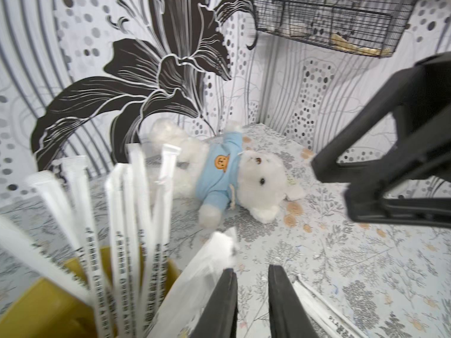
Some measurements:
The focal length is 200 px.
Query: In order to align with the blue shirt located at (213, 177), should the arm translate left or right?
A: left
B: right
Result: A
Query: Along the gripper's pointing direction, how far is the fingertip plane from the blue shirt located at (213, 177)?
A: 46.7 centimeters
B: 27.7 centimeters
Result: B
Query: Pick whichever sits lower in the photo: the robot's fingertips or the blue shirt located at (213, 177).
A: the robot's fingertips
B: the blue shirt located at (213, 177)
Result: A
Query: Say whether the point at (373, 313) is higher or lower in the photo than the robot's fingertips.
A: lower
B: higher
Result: A
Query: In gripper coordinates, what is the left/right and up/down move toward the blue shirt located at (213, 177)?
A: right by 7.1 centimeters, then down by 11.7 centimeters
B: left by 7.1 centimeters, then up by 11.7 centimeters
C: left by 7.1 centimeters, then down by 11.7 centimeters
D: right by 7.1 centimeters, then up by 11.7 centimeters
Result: C
